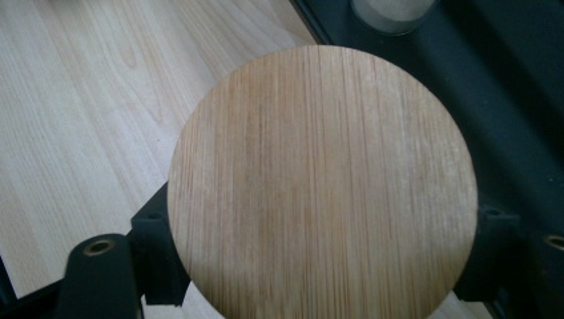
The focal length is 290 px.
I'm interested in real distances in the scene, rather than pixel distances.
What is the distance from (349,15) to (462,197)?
0.197m

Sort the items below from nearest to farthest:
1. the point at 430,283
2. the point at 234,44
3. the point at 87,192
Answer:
1. the point at 430,283
2. the point at 87,192
3. the point at 234,44

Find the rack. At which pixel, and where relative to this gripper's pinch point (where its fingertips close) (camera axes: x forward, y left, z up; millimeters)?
[506,100], offset (95, -154, 49)

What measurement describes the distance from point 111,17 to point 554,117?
336mm

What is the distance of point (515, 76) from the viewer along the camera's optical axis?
21.2 cm

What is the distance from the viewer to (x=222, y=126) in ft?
0.196

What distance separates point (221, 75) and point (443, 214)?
0.190 m

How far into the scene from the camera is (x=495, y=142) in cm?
20.0

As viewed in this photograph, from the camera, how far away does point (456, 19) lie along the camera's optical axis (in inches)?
8.70

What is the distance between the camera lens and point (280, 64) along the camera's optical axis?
0.201ft

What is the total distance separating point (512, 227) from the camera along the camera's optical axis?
6.6cm

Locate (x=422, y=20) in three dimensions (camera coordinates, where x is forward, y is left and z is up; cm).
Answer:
(20.7, -10.2, 10.0)

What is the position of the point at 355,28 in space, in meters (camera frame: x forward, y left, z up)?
(0.213, -0.055, 0.097)

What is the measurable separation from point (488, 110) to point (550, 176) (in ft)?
0.193

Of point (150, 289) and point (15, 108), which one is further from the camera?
point (15, 108)

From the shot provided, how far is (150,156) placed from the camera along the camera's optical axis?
20.0 centimetres

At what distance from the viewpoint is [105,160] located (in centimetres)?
19.8

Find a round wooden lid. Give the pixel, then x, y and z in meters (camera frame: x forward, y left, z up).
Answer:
[322,186], at (0.058, -0.008, -0.005)

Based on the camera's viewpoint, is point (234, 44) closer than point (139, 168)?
No
